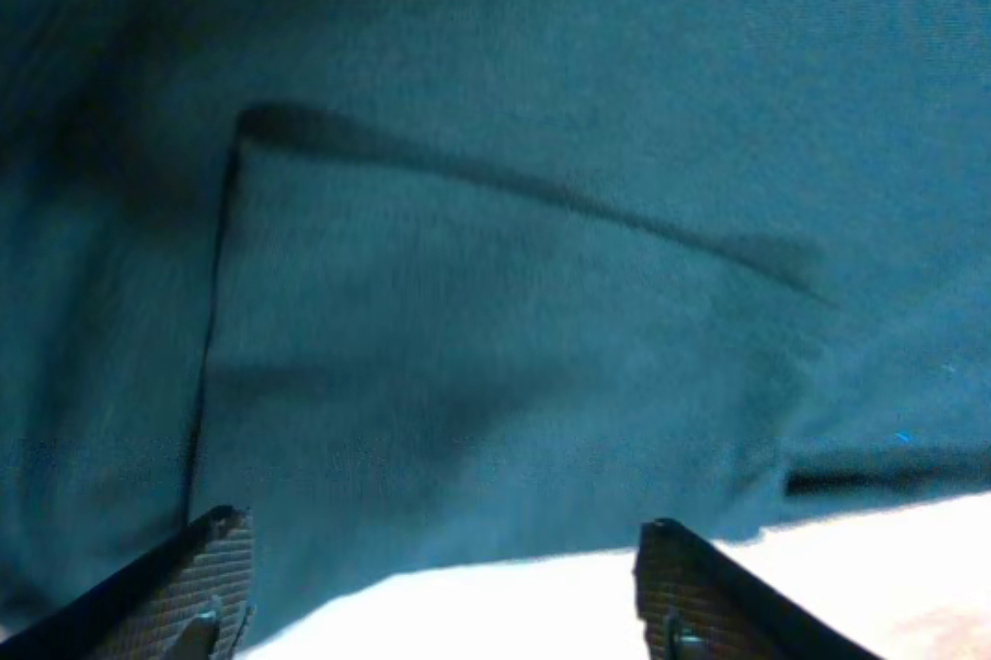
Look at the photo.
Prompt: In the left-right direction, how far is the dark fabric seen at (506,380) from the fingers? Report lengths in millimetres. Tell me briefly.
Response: 16 millimeters right, more or less.

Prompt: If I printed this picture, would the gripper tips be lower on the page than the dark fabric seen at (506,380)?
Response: Yes.

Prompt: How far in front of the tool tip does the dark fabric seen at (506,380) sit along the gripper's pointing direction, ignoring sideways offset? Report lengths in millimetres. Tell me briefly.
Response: Something like 66 millimeters.

